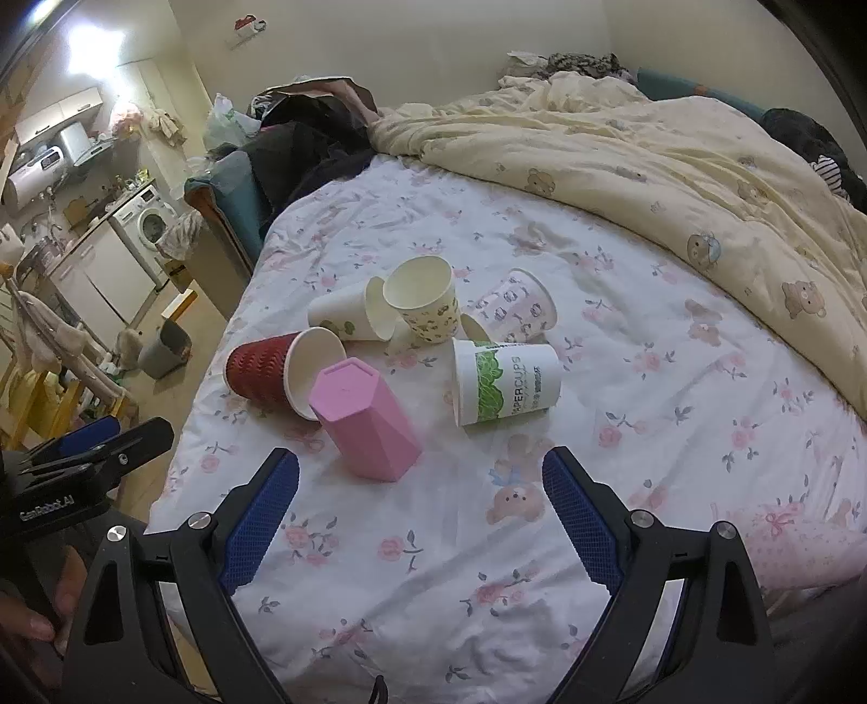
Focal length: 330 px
Q1. Of the green-printed cup located at (x=498, y=379) or the pink cup located at (x=353, y=402), which one would someone be wrong to call the one on the right in this photo?
A1. The pink cup

Q2. Which way would a fan aimed from the pink cup located at (x=353, y=402) at the green-printed cup located at (x=498, y=379) push the air, left or right as seen by the camera?
A2. Right

